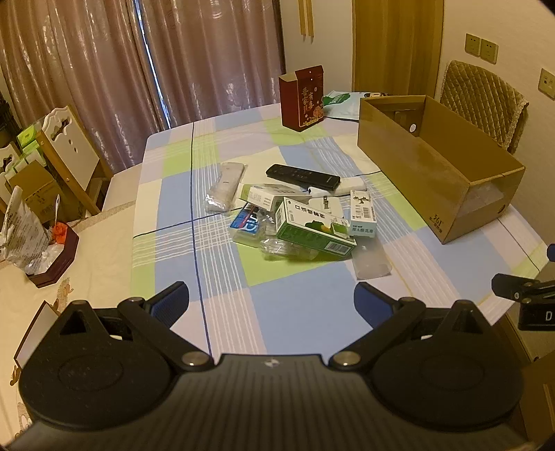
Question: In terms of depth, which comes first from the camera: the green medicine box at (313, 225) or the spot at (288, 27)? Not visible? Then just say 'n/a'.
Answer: the green medicine box at (313, 225)

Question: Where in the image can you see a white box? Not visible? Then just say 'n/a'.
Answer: (363, 213)

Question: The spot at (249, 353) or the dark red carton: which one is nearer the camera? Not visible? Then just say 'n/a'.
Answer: the spot at (249, 353)

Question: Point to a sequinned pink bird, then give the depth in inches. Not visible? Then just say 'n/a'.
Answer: n/a

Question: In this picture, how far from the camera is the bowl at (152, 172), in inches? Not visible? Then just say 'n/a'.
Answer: n/a

